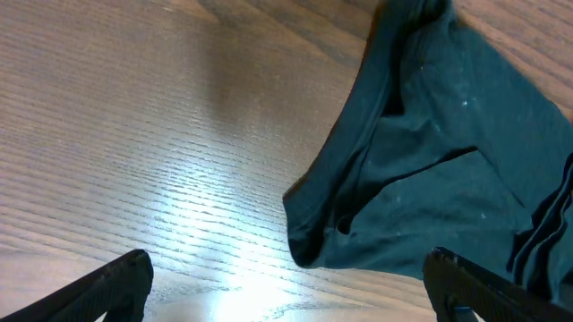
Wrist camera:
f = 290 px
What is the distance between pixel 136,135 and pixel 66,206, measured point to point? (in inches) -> 2.7 inches
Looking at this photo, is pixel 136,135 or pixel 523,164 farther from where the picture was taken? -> pixel 523,164
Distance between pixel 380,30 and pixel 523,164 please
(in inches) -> 6.4 inches
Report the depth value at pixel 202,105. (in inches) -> 7.6 inches
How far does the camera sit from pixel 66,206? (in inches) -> 7.7 inches
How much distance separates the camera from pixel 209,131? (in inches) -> 7.8 inches
